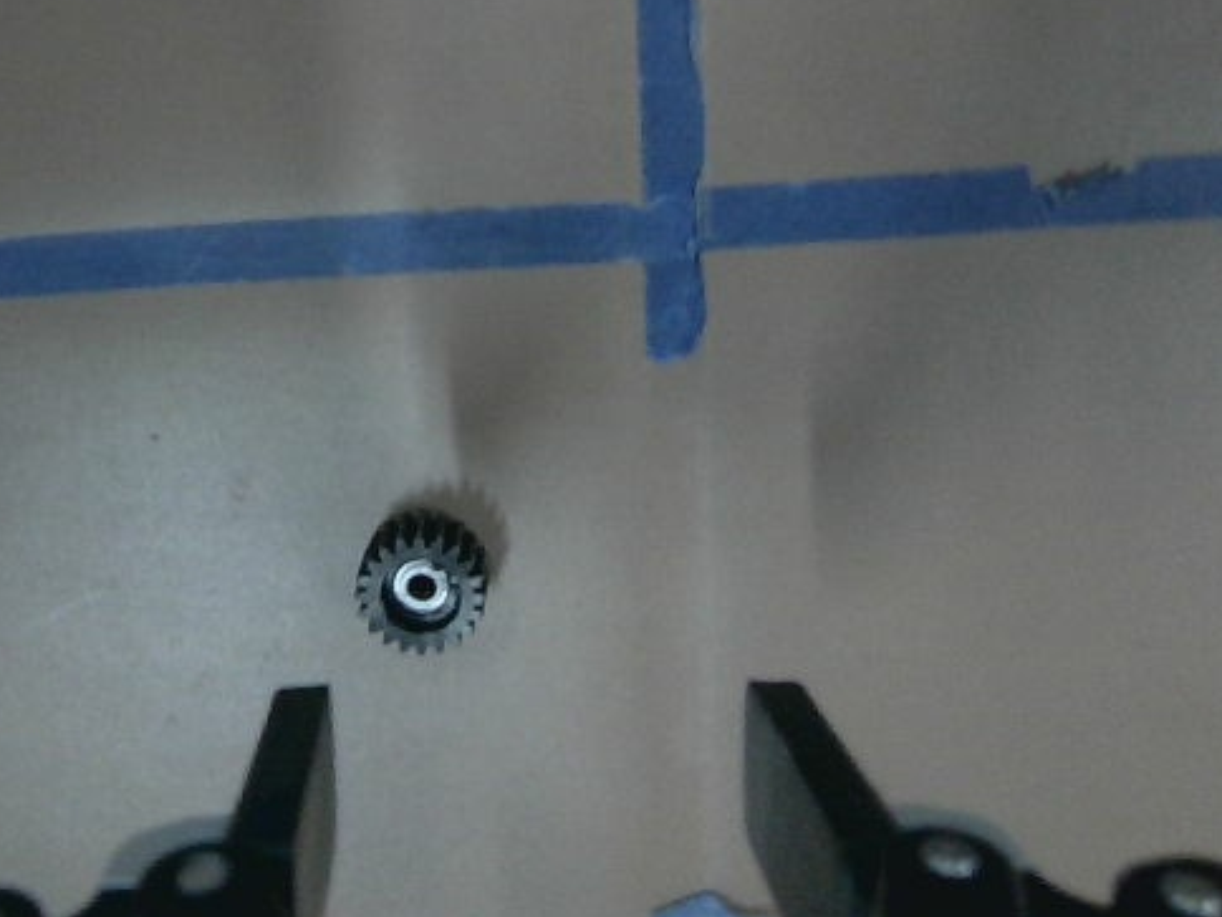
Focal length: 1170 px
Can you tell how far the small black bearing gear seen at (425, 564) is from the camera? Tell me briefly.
It's about 195 millimeters away.

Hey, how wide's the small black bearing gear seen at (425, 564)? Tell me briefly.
It measures about 22 millimeters.

